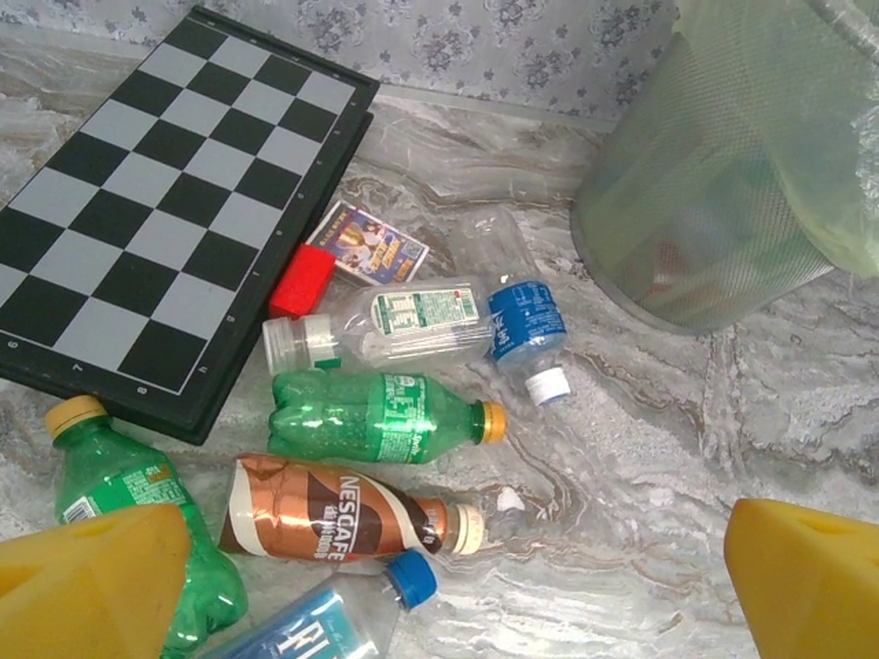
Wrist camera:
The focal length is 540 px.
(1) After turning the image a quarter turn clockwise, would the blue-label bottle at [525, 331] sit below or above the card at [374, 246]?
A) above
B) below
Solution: B
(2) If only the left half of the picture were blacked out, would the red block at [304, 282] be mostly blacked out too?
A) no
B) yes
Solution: B
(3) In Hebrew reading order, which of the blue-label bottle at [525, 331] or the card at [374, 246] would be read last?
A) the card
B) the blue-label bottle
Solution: A
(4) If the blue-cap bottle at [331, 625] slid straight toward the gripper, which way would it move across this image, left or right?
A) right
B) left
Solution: A
